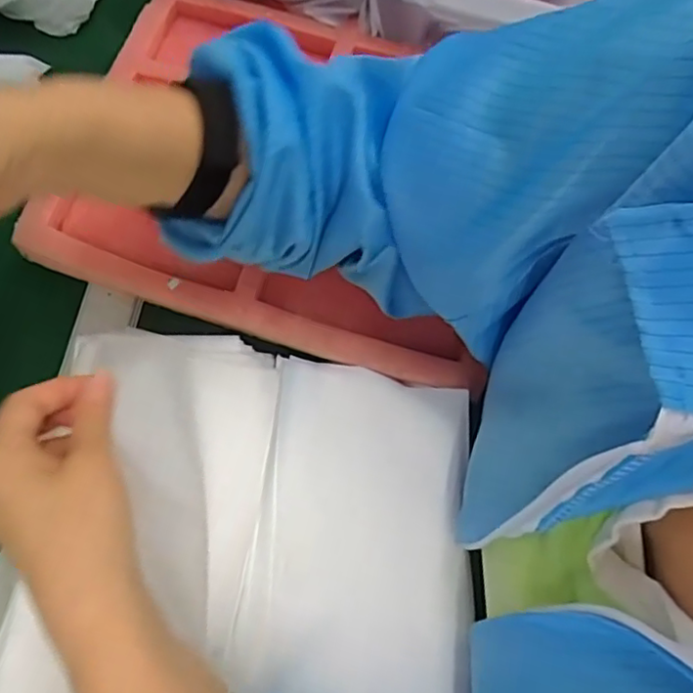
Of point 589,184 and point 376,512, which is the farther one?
point 376,512

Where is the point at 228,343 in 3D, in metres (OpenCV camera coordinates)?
(-0.082, -0.002, 0.399)

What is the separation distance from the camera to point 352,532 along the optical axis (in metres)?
0.371

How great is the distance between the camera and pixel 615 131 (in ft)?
0.735

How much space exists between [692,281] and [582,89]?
9.0 cm

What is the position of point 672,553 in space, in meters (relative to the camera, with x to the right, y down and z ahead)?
(0.122, 0.079, 0.250)

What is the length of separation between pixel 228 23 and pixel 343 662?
470 millimetres

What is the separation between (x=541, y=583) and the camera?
301mm

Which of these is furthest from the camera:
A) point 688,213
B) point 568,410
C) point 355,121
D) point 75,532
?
point 355,121

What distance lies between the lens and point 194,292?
15.51 inches

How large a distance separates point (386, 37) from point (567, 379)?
0.340 metres

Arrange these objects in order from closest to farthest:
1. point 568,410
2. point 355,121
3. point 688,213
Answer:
point 688,213 < point 568,410 < point 355,121

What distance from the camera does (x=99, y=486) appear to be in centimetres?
25.2

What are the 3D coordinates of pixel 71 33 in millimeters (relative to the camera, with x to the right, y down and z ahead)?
(-239, -272, 488)

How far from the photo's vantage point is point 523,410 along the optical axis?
12.26 inches

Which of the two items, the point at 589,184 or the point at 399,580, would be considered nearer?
the point at 589,184

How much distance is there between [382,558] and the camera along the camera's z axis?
0.369 metres

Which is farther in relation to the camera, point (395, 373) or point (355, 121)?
point (395, 373)

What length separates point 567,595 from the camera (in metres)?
0.289

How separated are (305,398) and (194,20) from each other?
33.7cm

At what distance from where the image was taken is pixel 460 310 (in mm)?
327

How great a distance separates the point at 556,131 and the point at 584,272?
0.188 feet

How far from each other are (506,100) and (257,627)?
30.0cm
